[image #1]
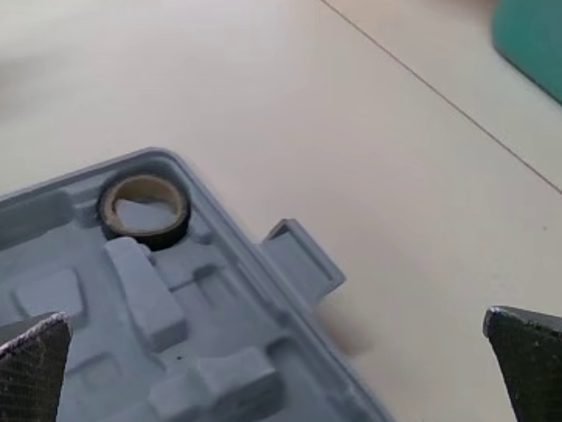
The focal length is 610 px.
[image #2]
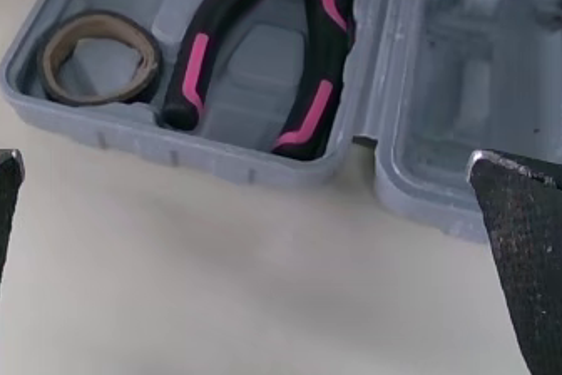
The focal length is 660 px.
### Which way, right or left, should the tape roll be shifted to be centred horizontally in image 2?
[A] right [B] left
[A] right

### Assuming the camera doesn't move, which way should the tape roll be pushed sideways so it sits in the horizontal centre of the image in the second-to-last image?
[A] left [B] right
[B] right

